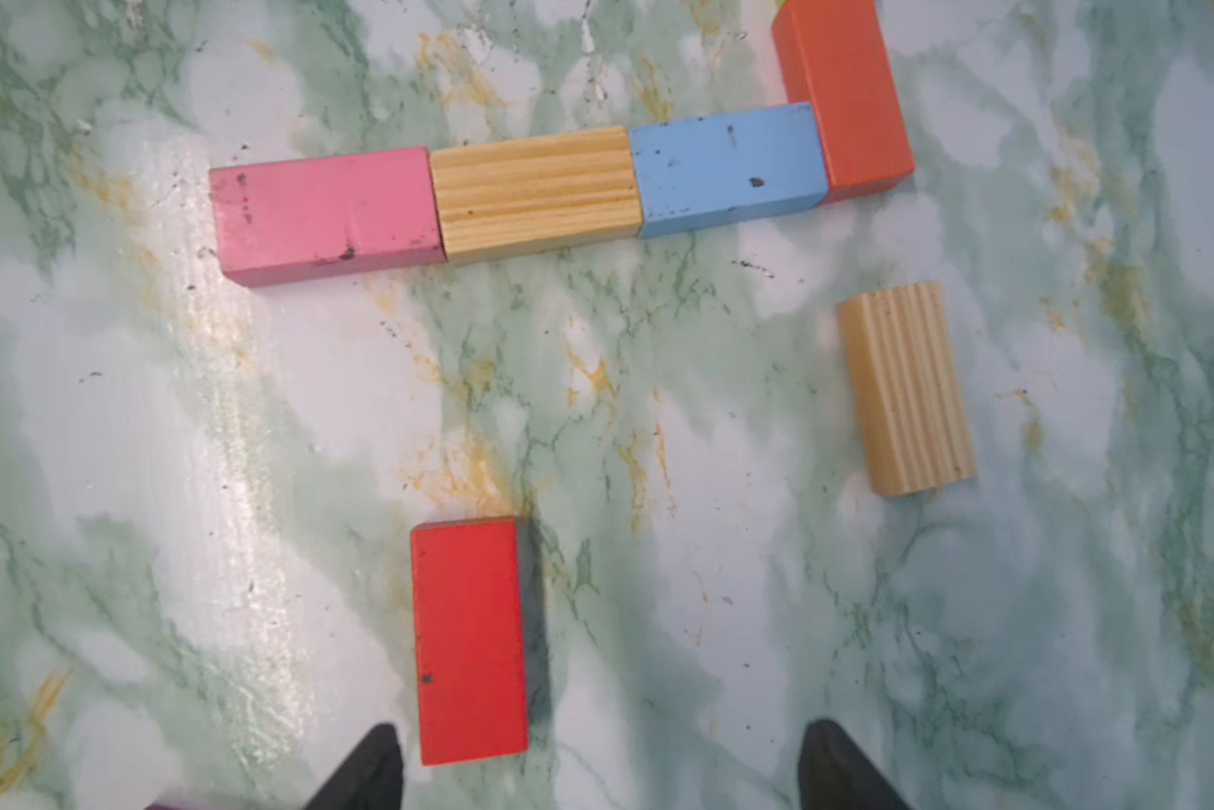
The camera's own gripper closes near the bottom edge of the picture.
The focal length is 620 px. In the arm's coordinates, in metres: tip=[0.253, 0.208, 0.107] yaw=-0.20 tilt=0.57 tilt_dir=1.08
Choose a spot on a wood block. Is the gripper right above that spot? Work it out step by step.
Wood block: pixel (824, 27)
Going straight down, the gripper lands at: (530, 607)
Error right in the picture ≈ 0.091 m
Error up in the picture ≈ 0.174 m
Picture right, in the arm's axes = (cos(yaw), sin(yaw)) = (cos(-0.20), sin(-0.20)) = (0.980, -0.199)
Picture up, in the arm's axes = (-sin(yaw), cos(yaw)) = (0.199, 0.980)
Move = error right × picture right + error up × picture up = 0.091 × (0.980, -0.199) + 0.174 × (0.199, 0.980) = (0.124, 0.152) m
Target = tip + move = (0.253, 0.208) + (0.124, 0.152) = (0.377, 0.360) m
Distance to move = √(0.124² + 0.152²) = 0.196 m
Lined up (within 0.02 m)? 0.196 ≥ 0.02, so no
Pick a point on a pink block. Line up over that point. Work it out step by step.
Pink block: pixel (339, 215)
Going straight down, the gripper lands at: (530, 607)
Error right in the picture ≈ -0.057 m
Error up in the picture ≈ 0.107 m
Picture right, in the arm's axes = (cos(yaw), sin(yaw)) = (cos(-0.20), sin(-0.20)) = (0.980, -0.199)
Picture up, in the arm's axes = (-sin(yaw), cos(yaw)) = (0.199, 0.980)
Move = error right × picture right + error up × picture up = -0.057 × (0.980, -0.199) + 0.107 × (0.199, 0.980) = (-0.035, 0.116) m
Target = tip + move = (0.253, 0.208) + (-0.035, 0.116) = (0.218, 0.324) m
Distance to move = √((-0.035)² + 0.116²) = 0.121 m
Lined up to begin with (within 0.02 m)? 0.121 ≥ 0.02, so no
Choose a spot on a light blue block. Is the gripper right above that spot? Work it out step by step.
Light blue block: pixel (727, 169)
Going straight down, the gripper lands at: (530, 607)
Error right in the picture ≈ 0.058 m
Error up in the picture ≈ 0.127 m
Picture right, in the arm's axes = (cos(yaw), sin(yaw)) = (cos(-0.20), sin(-0.20)) = (0.980, -0.199)
Picture up, in the arm's axes = (-sin(yaw), cos(yaw)) = (0.199, 0.980)
Move = error right × picture right + error up × picture up = 0.058 × (0.980, -0.199) + 0.127 × (0.199, 0.980) = (0.082, 0.113) m
Target = tip + move = (0.253, 0.208) + (0.082, 0.113) = (0.335, 0.321) m
Distance to move = √(0.082² + 0.113²) = 0.140 m
Lined up (within 0.02 m)? 0.140 ≥ 0.02, so no
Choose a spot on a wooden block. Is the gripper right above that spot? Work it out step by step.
Wooden block: pixel (893, 322)
Going straight down, the gripper lands at: (530, 607)
Error right in the picture ≈ 0.114 m
Error up in the picture ≈ 0.084 m
Picture right, in the arm's axes = (cos(yaw), sin(yaw)) = (cos(-0.20), sin(-0.20)) = (0.980, -0.199)
Picture up, in the arm's axes = (-sin(yaw), cos(yaw)) = (0.199, 0.980)
Move = error right × picture right + error up × picture up = 0.114 × (0.980, -0.199) + 0.084 × (0.199, 0.980) = (0.128, 0.060) m
Target = tip + move = (0.253, 0.208) + (0.128, 0.060) = (0.381, 0.268) m
Distance to move = √(0.128² + 0.060²) = 0.141 m
Lined up (within 0.02 m)? 0.141 ≥ 0.02, so no
